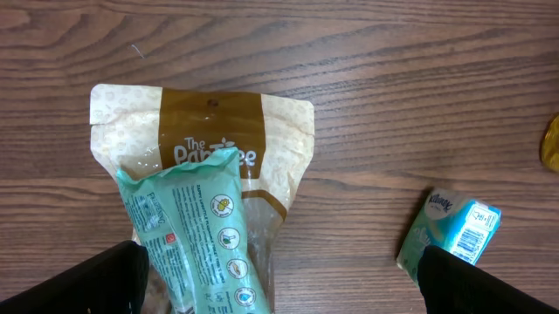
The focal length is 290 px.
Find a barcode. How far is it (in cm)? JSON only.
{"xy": [468, 247], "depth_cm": 19.1}
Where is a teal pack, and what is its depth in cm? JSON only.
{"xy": [457, 221], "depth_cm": 19.4}
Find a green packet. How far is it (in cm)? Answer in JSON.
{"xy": [183, 203], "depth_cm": 15.8}
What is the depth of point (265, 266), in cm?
19.8
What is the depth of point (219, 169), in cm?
15.7
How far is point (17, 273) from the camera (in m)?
0.219
